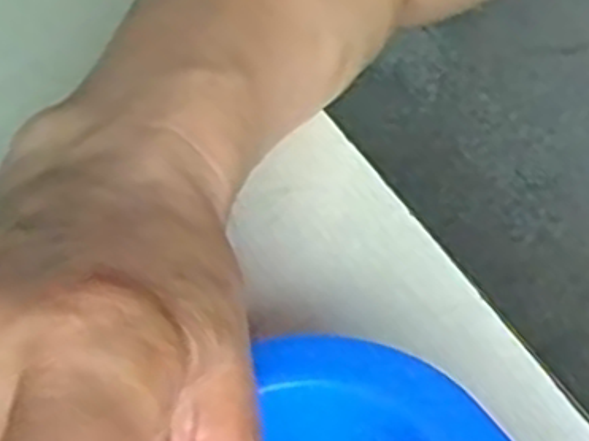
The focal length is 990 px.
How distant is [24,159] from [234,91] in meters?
0.054

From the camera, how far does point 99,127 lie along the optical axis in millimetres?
237

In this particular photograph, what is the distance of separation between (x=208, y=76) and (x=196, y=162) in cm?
3.2

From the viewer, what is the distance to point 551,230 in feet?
4.134

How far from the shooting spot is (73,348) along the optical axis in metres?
0.156

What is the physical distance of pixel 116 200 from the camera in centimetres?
20.9

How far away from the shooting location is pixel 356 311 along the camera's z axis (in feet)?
0.908

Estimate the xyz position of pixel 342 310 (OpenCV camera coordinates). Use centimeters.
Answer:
(1.3, 2.5, 27.7)

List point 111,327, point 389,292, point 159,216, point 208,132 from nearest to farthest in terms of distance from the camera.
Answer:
1. point 111,327
2. point 159,216
3. point 208,132
4. point 389,292

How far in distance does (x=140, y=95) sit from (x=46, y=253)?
77mm

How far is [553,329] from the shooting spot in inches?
44.59

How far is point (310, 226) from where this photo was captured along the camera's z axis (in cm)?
30.4

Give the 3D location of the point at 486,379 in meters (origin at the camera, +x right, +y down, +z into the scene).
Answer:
(0.051, 0.042, 0.256)

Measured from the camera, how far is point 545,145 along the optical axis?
1.394m

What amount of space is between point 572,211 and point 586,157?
0.380ft

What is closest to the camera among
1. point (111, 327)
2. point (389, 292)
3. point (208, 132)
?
point (111, 327)

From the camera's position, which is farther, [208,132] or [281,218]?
[281,218]

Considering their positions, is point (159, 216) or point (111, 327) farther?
point (159, 216)

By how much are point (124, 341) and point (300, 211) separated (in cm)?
15.3

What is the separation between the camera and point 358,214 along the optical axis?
11.98 inches

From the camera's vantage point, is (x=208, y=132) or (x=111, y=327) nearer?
(x=111, y=327)

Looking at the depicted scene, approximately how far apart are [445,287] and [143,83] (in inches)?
3.92

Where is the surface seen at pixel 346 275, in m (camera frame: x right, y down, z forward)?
(0.015, 0.016, 0.287)
